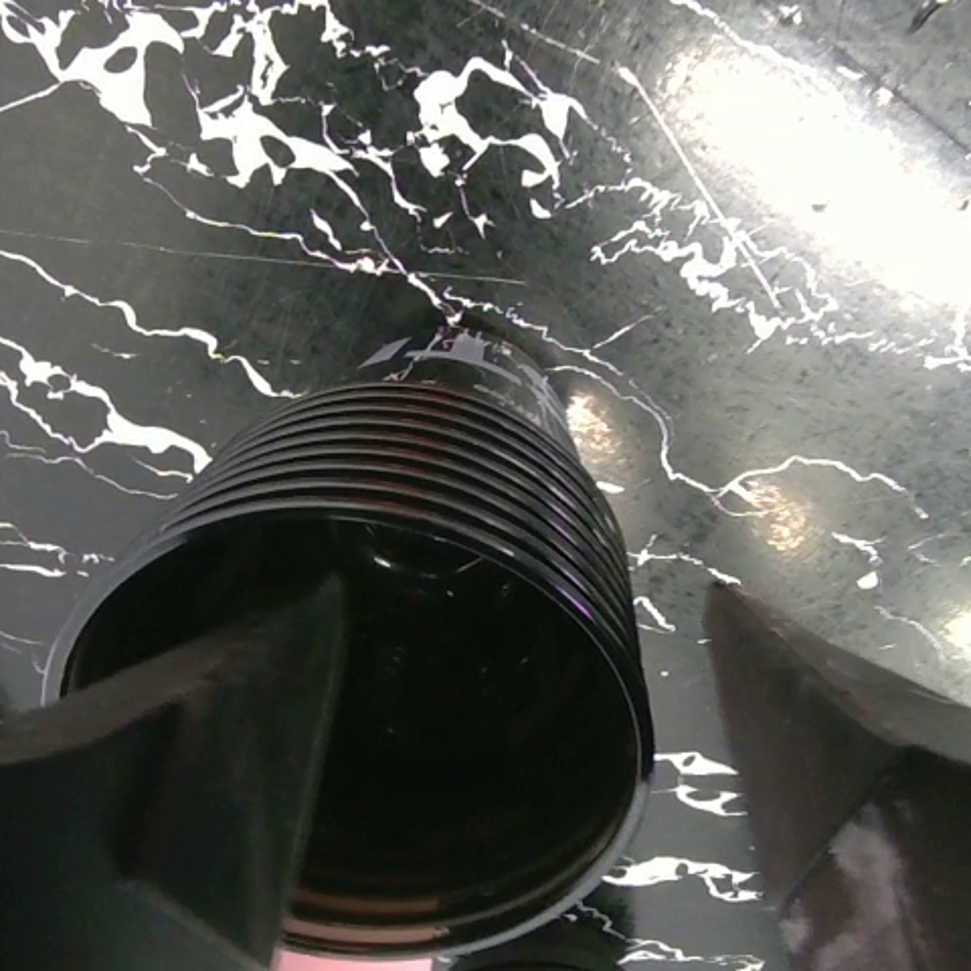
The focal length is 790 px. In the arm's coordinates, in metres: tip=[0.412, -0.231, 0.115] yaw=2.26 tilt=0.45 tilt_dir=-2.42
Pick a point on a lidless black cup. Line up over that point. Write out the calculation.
Lidless black cup: pixel (435, 510)
Where the gripper would land: (536, 423)
Error right in the picture: about -0.012 m
Error up in the picture: about 0.034 m (as if seen from straight overhead; perspective puts the point's pixel below the landing spot)
Picture right, in the arm's axes = (cos(yaw), sin(yaw)) = (cos(2.26), sin(2.26)) = (-0.636, 0.772)
Picture up, in the arm's axes = (-sin(yaw), cos(yaw)) = (-0.772, -0.636)
Move = error right * picture right + error up * picture up = -0.012 * (-0.636, 0.772) + 0.034 * (-0.772, -0.636) = (-0.019, -0.031) m
Target = tip + move = (0.412, -0.231) + (-0.019, -0.031) = (0.393, -0.262) m
Length of the move = sqrt((-0.019)^2 + (-0.031)^2) = 0.036 m
Lined up before the move (within 0.02 m)? 0.036 >= 0.02, so no
